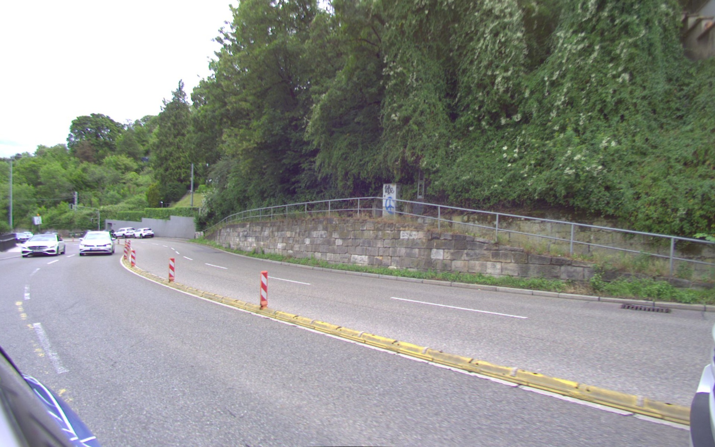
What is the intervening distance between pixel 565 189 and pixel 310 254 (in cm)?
1072

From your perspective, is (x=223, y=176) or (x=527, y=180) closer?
(x=527, y=180)

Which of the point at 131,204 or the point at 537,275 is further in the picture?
the point at 131,204

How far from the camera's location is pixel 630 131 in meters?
10.6

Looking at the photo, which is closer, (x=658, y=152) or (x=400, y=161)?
(x=658, y=152)

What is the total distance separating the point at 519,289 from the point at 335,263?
7794 mm

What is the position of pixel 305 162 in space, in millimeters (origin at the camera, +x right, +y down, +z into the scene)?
(-2543, -3162, 20252)

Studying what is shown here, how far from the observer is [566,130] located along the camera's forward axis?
11.3 meters

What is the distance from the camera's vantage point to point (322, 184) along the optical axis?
1973 centimetres

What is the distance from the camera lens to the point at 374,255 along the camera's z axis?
1397cm

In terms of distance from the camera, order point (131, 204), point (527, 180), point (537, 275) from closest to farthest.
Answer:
point (537, 275)
point (527, 180)
point (131, 204)

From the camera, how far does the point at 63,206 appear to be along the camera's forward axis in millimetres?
77130

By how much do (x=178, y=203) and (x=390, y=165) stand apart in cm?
6355

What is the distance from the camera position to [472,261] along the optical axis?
436 inches

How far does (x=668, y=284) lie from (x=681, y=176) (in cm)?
307

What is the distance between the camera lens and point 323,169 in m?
19.0

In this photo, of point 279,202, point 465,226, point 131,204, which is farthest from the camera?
point 131,204

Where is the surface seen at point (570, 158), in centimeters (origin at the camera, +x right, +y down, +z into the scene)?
(607, -172, 1031)

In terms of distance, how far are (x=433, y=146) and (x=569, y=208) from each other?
5.08 metres

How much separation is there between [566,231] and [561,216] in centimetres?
44

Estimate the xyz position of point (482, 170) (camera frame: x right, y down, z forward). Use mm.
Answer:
(4490, -1745, 12795)

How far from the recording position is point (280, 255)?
19272 mm

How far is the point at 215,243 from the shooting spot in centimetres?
3388
